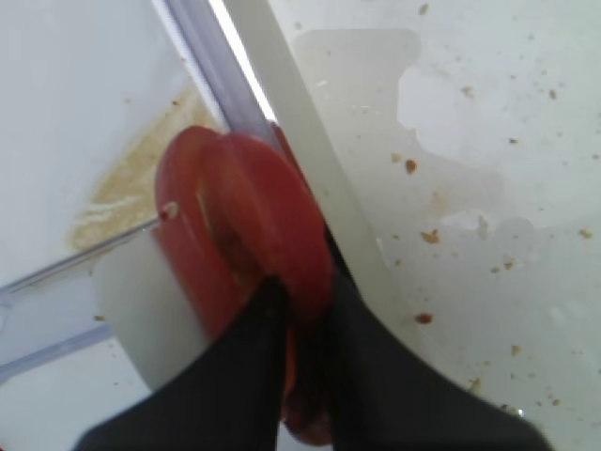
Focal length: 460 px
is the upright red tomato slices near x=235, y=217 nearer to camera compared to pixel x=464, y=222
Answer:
Yes
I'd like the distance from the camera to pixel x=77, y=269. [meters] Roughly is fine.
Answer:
0.17
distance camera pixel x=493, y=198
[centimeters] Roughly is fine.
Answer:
15
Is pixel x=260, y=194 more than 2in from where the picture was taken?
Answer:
Yes
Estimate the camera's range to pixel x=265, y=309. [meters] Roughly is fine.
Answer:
0.10
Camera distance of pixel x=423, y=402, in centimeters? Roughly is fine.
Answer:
6
